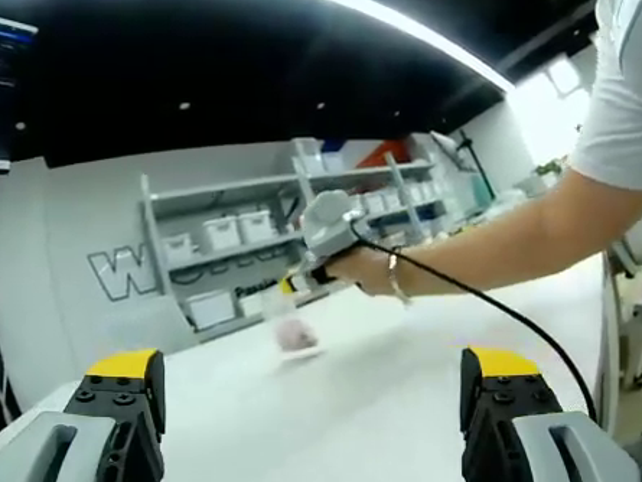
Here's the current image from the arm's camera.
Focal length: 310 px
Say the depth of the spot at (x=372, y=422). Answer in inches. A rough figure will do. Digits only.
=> 9
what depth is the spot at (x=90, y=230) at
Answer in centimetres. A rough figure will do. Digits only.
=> 223
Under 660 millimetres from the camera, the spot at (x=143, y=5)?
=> Nope.
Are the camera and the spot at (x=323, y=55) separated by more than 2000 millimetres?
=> Yep.
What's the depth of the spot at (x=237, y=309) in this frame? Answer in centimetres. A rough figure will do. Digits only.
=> 274
